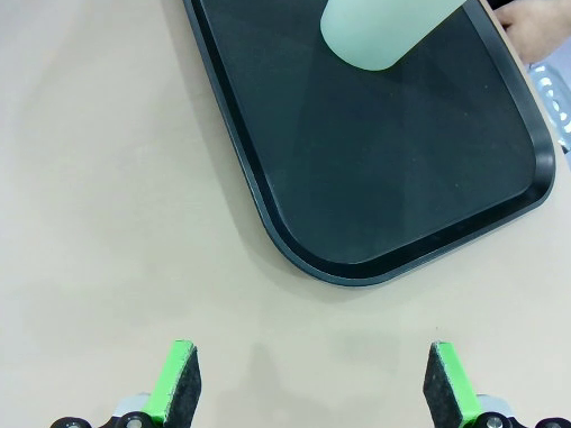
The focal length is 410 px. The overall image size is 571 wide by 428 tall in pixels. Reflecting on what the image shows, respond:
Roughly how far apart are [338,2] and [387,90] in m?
0.075

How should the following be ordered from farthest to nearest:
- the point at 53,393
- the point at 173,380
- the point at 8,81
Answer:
the point at 8,81
the point at 53,393
the point at 173,380

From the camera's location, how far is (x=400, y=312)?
248 mm

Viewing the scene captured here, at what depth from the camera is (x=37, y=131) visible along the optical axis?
8.72 inches

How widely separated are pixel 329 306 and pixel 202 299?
76 millimetres

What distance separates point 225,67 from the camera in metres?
0.254

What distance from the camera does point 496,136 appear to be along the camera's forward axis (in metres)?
0.296

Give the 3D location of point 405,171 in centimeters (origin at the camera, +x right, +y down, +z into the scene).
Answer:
(8.1, -3.0, 26.7)

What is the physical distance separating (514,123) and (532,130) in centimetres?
2.0

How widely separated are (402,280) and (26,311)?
0.236m

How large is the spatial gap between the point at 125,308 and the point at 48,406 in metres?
0.079

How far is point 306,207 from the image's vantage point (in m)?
0.246

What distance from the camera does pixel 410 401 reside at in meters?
0.237

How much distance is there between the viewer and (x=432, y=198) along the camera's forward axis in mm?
268

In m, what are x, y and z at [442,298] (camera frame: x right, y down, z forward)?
(0.106, 0.057, 0.256)

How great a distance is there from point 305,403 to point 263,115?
0.181 metres

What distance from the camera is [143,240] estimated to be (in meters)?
0.225

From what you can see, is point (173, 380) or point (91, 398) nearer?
point (173, 380)

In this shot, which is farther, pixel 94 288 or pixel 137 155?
pixel 137 155

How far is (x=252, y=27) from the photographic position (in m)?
0.267

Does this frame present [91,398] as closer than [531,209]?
Yes

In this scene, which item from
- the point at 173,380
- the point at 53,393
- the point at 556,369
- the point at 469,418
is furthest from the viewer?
the point at 556,369

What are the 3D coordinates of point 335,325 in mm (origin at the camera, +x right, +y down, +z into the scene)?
(30, 67, 238)
